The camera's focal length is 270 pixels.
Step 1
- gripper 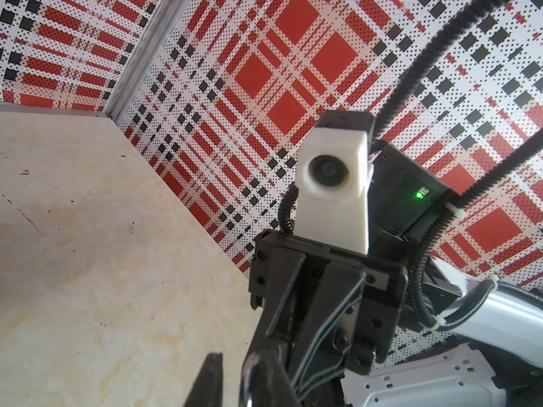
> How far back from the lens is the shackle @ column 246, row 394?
78 millimetres
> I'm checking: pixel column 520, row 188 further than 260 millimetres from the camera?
Yes
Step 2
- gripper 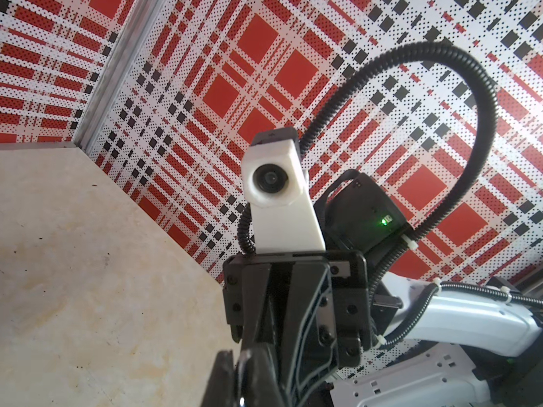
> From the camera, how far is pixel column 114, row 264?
485 millimetres
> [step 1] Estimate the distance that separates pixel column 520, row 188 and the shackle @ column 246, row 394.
715 millimetres
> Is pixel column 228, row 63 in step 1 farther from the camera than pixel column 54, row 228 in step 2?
Yes
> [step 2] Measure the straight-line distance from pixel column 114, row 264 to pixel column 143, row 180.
298 millimetres
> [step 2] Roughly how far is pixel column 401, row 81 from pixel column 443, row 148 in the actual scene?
156 millimetres
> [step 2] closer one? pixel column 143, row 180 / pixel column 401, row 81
Pixel column 401, row 81
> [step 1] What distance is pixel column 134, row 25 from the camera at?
615 millimetres
